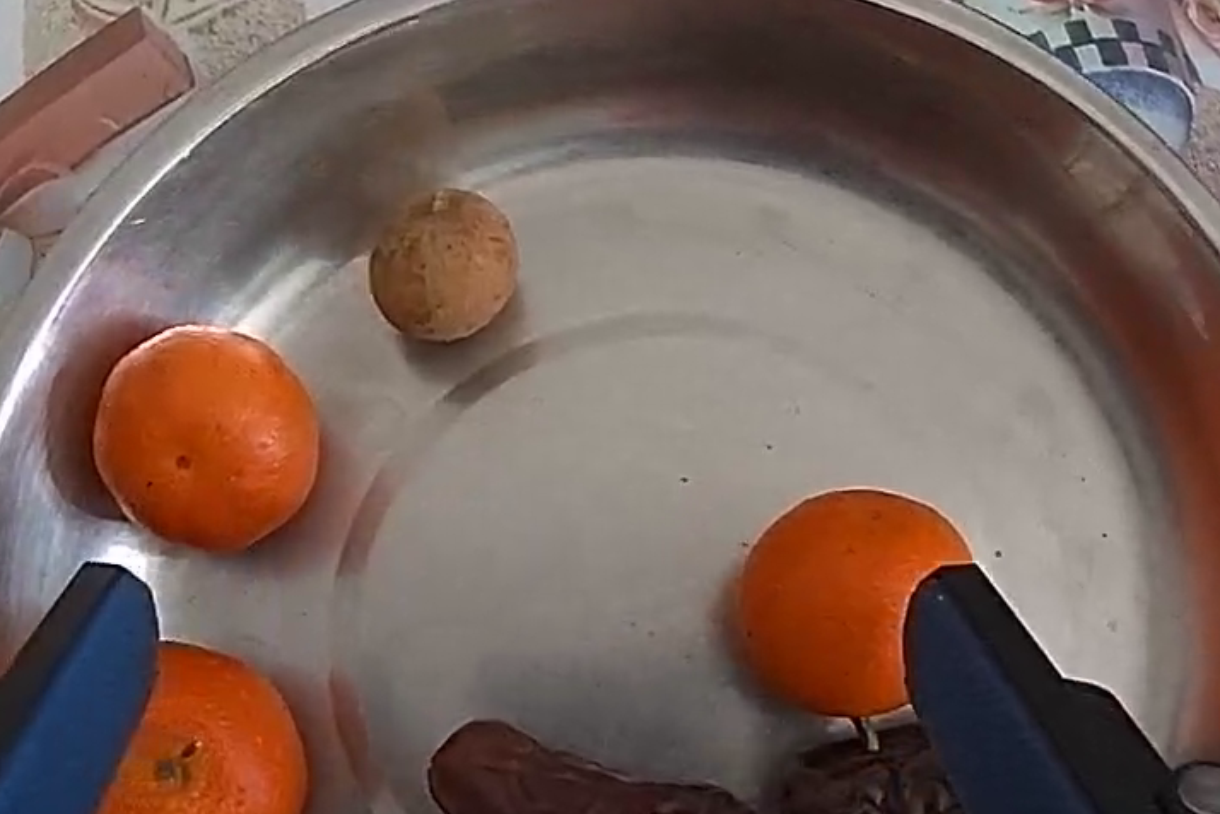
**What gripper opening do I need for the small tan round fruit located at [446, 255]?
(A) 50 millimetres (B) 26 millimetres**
(B) 26 millimetres

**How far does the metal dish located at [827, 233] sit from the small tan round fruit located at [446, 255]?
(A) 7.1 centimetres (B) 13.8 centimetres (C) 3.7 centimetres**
(A) 7.1 centimetres

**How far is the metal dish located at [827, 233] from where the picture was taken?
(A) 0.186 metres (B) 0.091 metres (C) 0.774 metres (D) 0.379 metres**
(A) 0.186 metres

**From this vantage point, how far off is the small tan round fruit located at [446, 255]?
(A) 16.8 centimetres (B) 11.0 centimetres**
(A) 16.8 centimetres

